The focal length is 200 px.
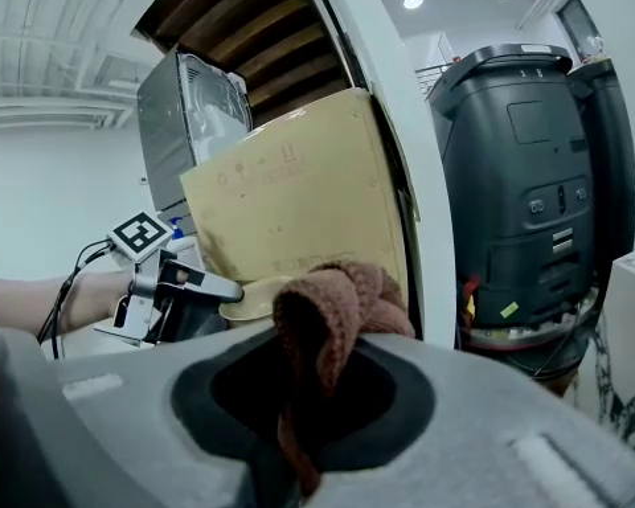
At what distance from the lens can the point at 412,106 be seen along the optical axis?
1.292 feet

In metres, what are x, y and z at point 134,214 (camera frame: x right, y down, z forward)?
(-0.243, -0.043, 0.202)

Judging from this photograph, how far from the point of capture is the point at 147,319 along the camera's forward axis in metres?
0.183

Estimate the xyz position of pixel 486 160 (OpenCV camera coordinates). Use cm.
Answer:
(54.0, -27.0, 48.8)

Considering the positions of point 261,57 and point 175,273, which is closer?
point 175,273

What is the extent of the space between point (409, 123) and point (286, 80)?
1.712m

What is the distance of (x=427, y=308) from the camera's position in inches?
22.41

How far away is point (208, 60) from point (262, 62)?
72.3 centimetres

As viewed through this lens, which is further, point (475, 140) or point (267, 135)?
point (475, 140)

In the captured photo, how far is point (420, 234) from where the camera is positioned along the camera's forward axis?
0.502m

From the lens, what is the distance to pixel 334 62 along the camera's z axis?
1.261 m

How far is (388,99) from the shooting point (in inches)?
16.05

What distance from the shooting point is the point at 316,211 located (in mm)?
389

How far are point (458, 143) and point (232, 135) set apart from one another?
105.2 centimetres

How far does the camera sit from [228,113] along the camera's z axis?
0.894 metres

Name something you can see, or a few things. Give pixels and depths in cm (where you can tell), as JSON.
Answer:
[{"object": "bunched brown cloth", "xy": [334, 296]}, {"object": "bowl", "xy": [259, 300], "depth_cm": 27.6}]

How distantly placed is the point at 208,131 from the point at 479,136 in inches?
45.16

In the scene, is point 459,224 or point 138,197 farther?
point 138,197
